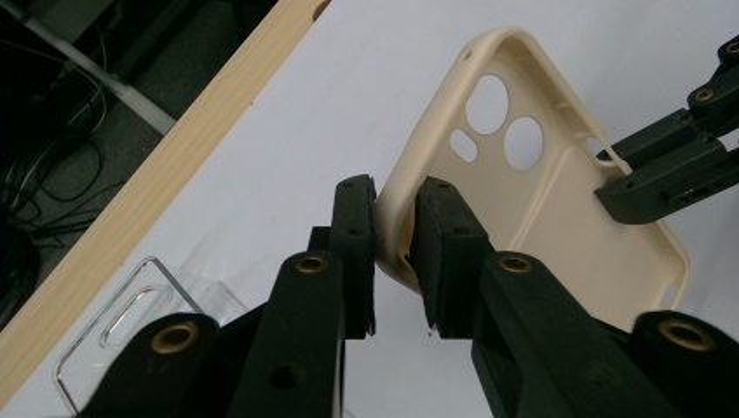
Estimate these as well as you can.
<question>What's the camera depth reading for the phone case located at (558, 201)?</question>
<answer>5.4 inches</answer>
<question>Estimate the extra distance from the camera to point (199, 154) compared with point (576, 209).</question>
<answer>10.2 inches</answer>
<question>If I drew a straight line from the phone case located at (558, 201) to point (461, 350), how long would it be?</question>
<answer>5.8 inches</answer>
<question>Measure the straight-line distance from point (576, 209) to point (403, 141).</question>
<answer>7.4 inches</answer>
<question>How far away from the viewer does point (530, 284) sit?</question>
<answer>2.6 inches</answer>
